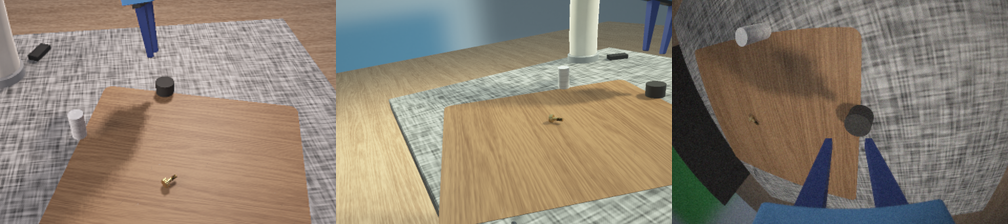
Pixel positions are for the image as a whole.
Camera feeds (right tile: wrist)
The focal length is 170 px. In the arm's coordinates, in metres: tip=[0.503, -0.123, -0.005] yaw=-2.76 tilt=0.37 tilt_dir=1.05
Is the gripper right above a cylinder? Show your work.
Cylinder: at (859, 120)
Where the gripper would land: (864, 102)
Offset right in the picture ≈ -0.002 m
Offset up in the picture ≈ -0.013 m
Picture right, in the arm's axes = (cos(yaw), sin(yaw)) = (cos(-2.76), sin(-2.76)) = (-0.928, -0.372)
Picture up, in the arm's axes = (-sin(yaw), cos(yaw)) = (0.372, -0.928)
Move = offset right · picture right + offset up · picture up = -0.002 · (-0.928, -0.372) + (-0.013) · (0.372, -0.928) = (-0.003, 0.013) m
New position = tip + move = (0.503, -0.123) + (-0.003, 0.013) = (0.500, -0.110) m
Length of the move = √((-0.003)² + 0.013²) = 0.013 m
Lined up (within 0.02 m)? 0.013 < 0.02, so yes
